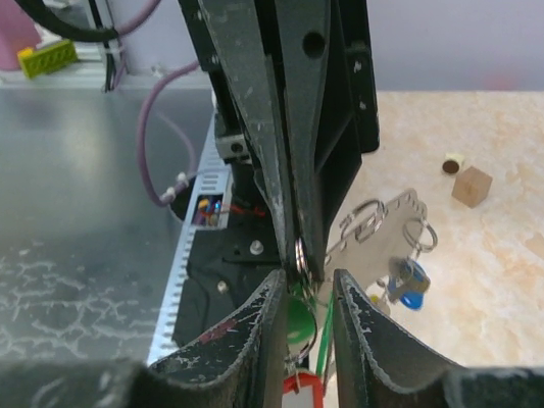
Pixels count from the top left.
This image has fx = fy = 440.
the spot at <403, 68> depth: 71 centimeters.
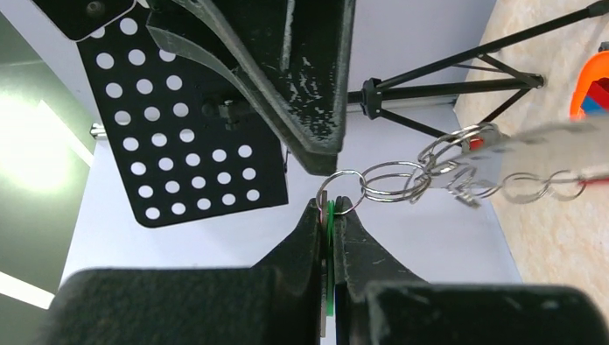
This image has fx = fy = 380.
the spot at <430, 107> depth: 101 centimeters.
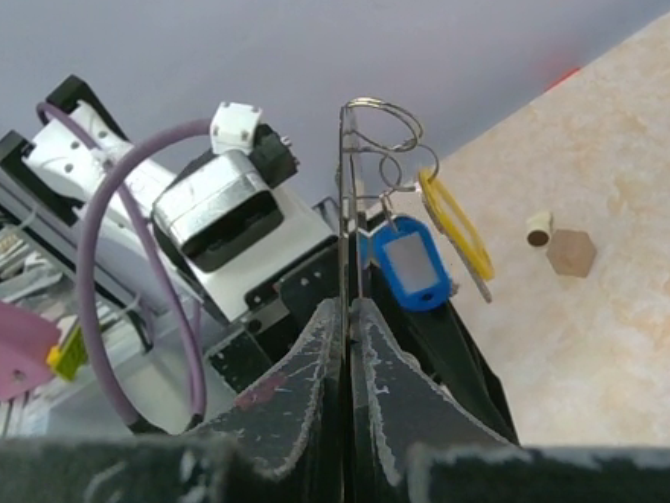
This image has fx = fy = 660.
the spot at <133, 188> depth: 44 centimeters.
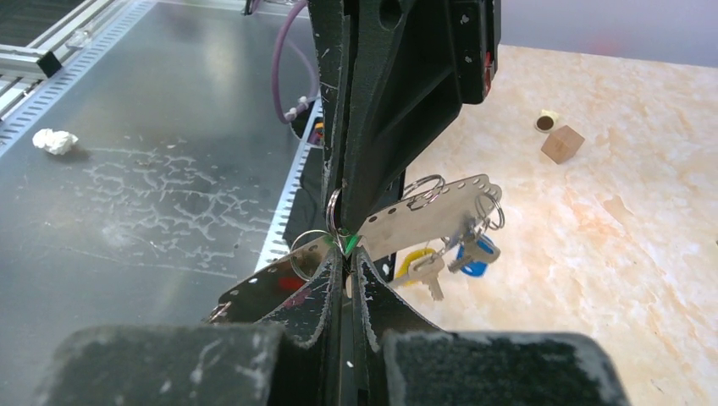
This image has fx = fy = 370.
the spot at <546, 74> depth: 56 centimeters.
